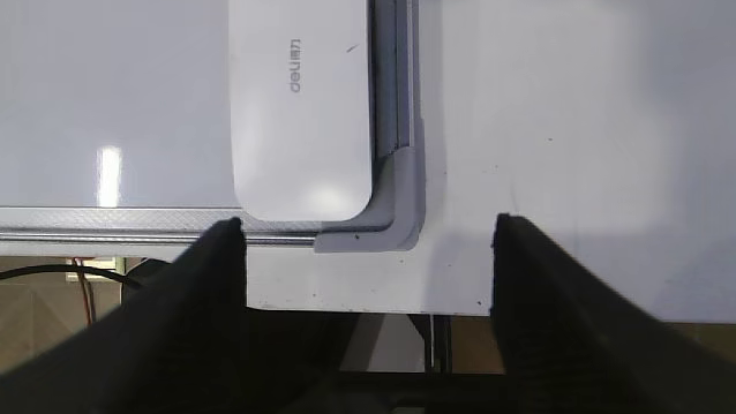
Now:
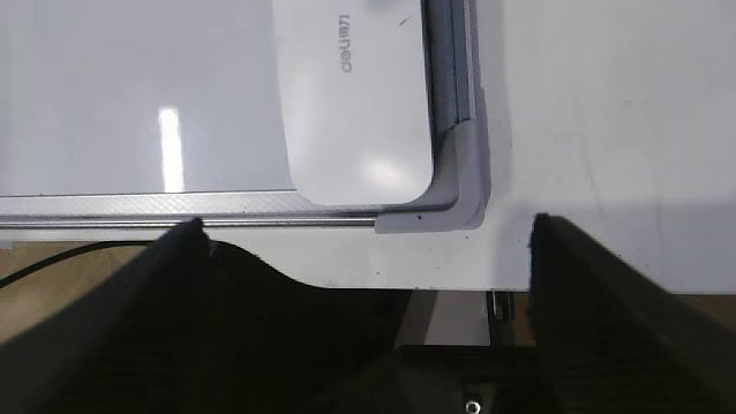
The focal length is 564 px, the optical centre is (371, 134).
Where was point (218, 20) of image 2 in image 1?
[172, 40]
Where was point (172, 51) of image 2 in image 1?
[123, 67]
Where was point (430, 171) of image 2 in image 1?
[369, 191]
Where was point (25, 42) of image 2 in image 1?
out of view
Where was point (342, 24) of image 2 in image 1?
[293, 48]
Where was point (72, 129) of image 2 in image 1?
[12, 140]
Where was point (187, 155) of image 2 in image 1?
[130, 170]
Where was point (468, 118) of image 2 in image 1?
[407, 144]
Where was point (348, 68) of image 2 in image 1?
[297, 89]
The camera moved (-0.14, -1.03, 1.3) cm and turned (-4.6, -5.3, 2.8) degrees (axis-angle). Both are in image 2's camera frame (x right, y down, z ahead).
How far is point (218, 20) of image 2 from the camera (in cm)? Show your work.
In image 1: (172, 40)
Lens distortion: small
Without the rotation = (172, 40) rotated by (4.6, 5.3, -2.8) degrees = (221, 5)
Disparity in y = 5 − 20 = -15 px
Pixels from centre = 5 − 134 = -129 px
Depth = (focal length × move down − pixels from centre × move ahead) ÷ disparity = (564 × (-1.03) − (-129) × 1.3) ÷ (-15) = (-580.92 − (-167.7)) ÷ (-15) = -413.22 ÷ (-15) = 27.5 cm
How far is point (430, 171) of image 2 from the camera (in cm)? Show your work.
In image 1: (369, 191)
Lens distortion: small
Without the rotation = (369, 191) rotated by (4.6, 5.3, -2.8) degrees = (423, 144)
Disparity in y = 144 − 171 = -27 px
Pixels from centre = 144 − 134 = 10 px
Depth = (focal length × move down − pixels from centre × move ahead) ÷ disparity = (564 × (-1.03) − 10 × 1.3) ÷ (-27) = (-580.92 − 13) ÷ (-27) = -593.92 ÷ (-27) = 22.0 cm
